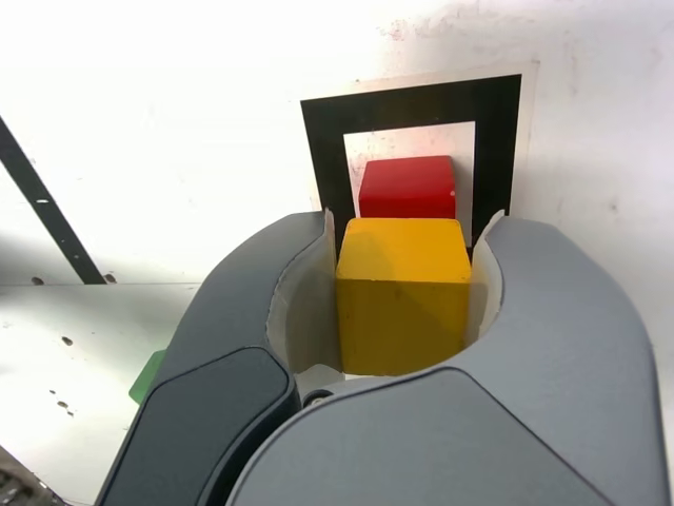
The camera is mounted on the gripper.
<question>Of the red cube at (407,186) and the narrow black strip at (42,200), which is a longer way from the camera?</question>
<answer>The narrow black strip is further.</answer>
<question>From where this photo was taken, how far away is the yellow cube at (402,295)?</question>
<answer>Around 116 millimeters.</answer>
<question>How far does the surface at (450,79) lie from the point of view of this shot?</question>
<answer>Around 178 millimeters.</answer>
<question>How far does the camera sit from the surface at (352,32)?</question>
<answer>173 millimeters or so.</answer>
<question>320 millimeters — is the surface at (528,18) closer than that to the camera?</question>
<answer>Yep</answer>
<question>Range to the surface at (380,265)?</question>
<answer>Roughly 122 millimeters from the viewpoint.</answer>
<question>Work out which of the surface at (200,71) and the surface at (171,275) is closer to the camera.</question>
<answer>The surface at (200,71) is closer to the camera.</answer>
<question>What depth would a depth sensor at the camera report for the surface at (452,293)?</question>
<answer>It's about 113 millimeters away.</answer>
